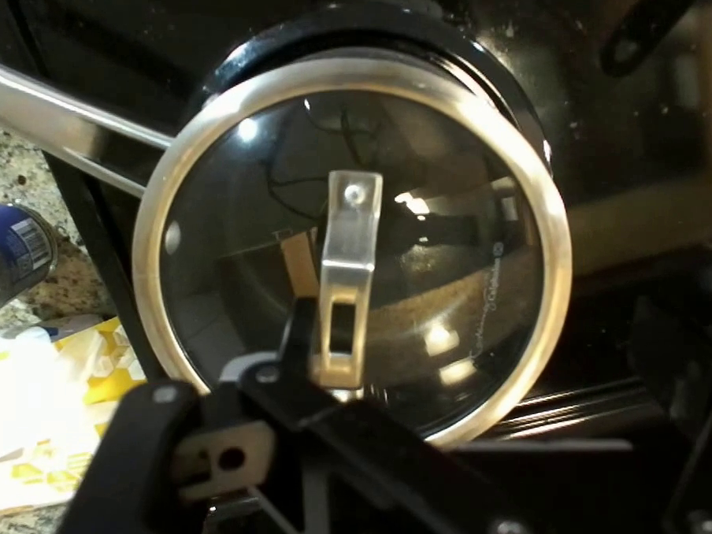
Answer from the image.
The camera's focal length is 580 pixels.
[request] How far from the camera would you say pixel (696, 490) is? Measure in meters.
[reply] 0.074 meters.
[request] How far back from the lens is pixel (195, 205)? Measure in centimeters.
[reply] 23.3 centimeters.
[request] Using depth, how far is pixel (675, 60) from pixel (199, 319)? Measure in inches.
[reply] 11.5 inches.
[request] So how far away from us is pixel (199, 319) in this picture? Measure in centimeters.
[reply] 25.1 centimeters.
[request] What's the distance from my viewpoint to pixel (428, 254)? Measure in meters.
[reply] 0.230 meters.
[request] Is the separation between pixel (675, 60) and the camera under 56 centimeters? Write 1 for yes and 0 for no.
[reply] 1
